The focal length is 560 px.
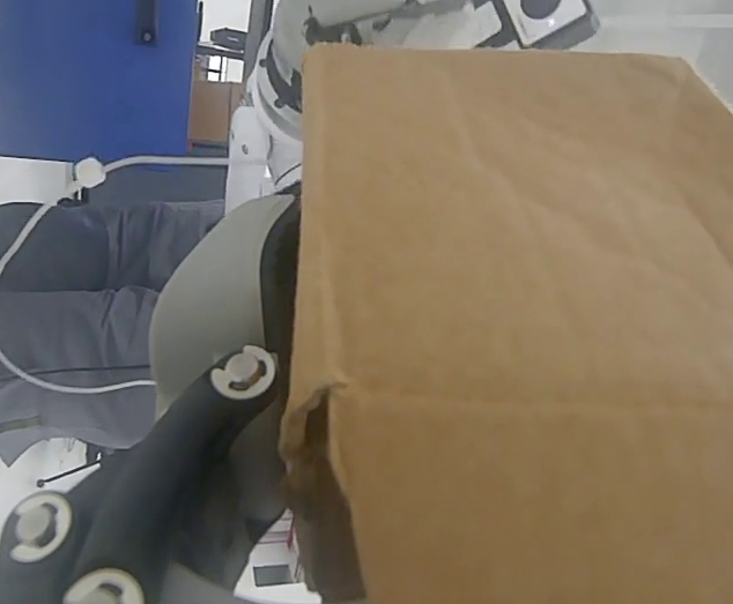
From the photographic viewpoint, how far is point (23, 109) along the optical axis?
50.5cm

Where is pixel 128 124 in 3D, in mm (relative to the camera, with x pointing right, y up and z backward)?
(-258, 193, -567)

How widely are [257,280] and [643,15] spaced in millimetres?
7954

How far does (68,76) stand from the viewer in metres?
0.515

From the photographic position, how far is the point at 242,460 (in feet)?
0.247

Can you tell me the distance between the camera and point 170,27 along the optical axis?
54.1 cm

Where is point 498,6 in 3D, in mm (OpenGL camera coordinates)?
(66, 145, -265)

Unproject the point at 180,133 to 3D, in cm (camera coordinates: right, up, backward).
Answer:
(-21.0, 19.1, -60.0)

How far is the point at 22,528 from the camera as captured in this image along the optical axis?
64mm

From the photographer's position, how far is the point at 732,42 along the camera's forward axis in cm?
566.7

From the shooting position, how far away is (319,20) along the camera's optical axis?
21.5 cm

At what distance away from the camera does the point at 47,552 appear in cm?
6.2

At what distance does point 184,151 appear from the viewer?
61.2 centimetres
